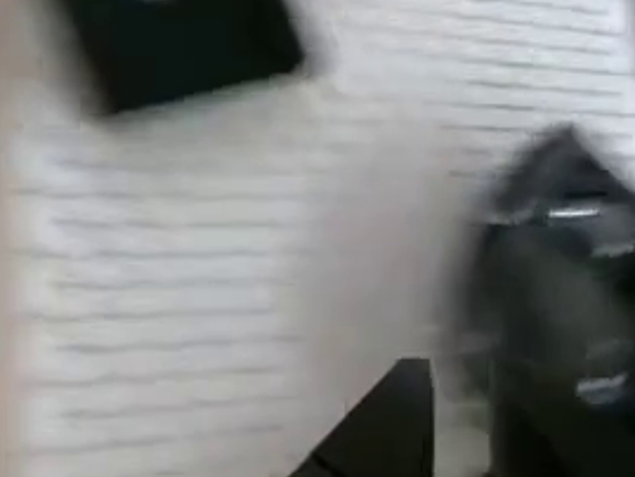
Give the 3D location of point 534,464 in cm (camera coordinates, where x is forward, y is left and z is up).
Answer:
(7.8, -2.3, -2.4)

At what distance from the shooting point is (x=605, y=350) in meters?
0.20

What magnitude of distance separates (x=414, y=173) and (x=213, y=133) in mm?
61

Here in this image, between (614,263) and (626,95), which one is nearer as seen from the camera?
(614,263)

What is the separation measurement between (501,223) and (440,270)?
0.03 m

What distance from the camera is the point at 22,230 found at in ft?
0.64

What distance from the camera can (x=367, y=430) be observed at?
7.9 cm

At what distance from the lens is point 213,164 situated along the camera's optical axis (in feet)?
0.70

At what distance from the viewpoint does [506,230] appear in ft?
0.68

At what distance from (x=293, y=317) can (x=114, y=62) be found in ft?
0.27

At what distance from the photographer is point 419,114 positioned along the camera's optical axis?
237 mm

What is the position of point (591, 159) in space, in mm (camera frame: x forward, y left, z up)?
(221, -82, 24)

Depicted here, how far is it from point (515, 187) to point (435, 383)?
61mm

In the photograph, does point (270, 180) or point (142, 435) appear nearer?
point (142, 435)

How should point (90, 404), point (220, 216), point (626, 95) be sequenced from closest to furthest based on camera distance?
point (90, 404), point (220, 216), point (626, 95)

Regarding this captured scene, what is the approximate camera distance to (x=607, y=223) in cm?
21.5

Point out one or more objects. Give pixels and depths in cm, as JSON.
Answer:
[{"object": "rounded plate", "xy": [584, 291], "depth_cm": 20.6}]

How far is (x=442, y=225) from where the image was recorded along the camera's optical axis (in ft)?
0.75
